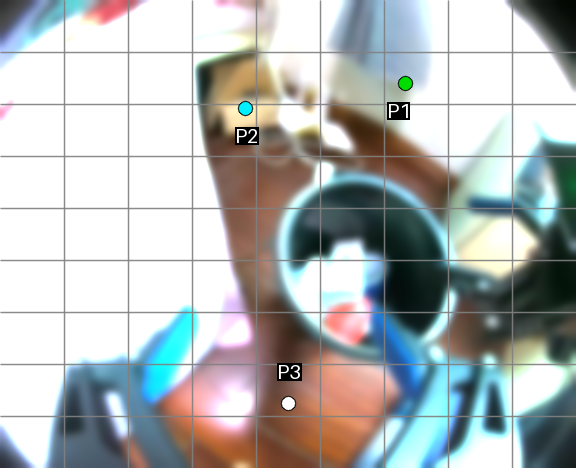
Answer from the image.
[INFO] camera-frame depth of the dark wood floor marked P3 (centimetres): 35
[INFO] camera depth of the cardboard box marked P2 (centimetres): 62
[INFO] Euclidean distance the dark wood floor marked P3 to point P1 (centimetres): 77
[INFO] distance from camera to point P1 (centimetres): 37
